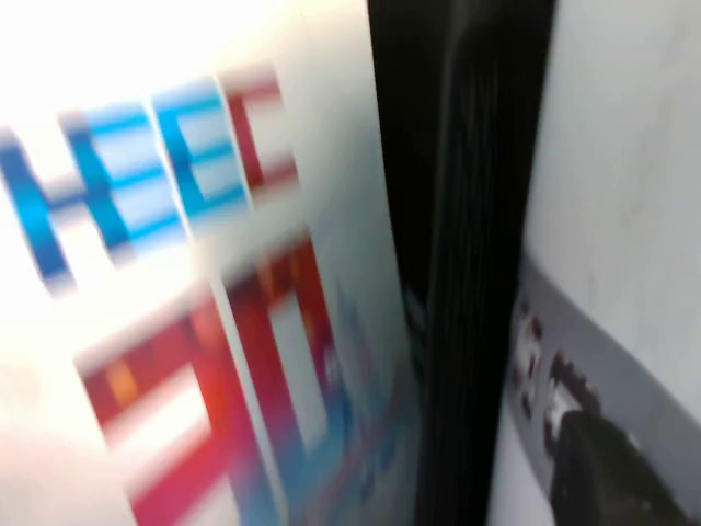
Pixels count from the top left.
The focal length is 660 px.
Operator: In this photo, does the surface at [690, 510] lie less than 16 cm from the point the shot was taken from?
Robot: yes
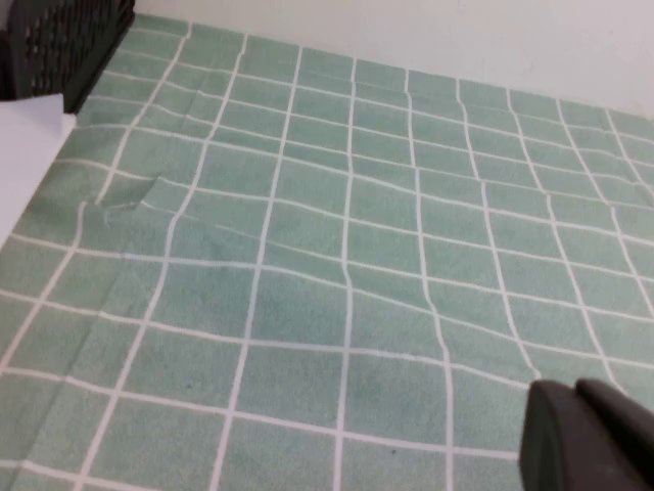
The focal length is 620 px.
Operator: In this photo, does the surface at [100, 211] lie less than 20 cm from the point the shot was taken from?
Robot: no
